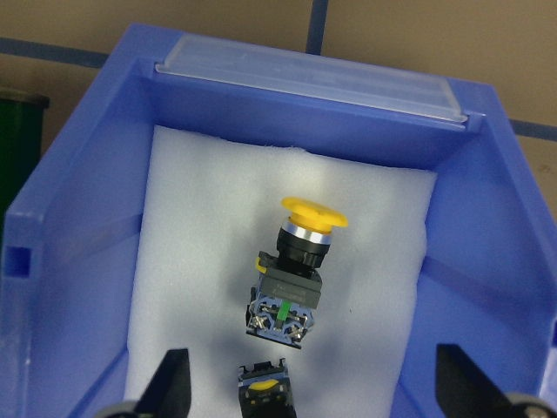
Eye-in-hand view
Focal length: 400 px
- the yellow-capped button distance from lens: 21.7 cm.
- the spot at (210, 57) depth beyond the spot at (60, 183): 6.6 cm.
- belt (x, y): Not in frame.
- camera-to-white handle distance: Not in the image.
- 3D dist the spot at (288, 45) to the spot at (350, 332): 18.6 cm.
